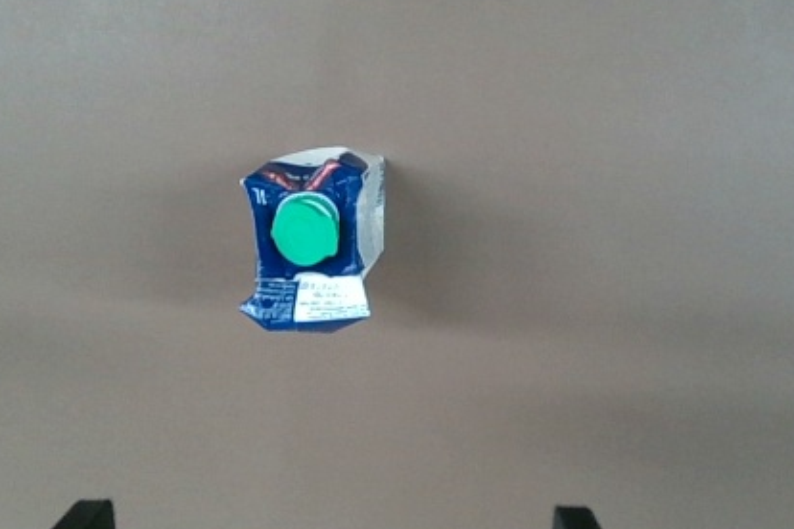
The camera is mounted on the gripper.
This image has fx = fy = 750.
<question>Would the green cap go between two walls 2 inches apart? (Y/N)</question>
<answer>Y.</answer>
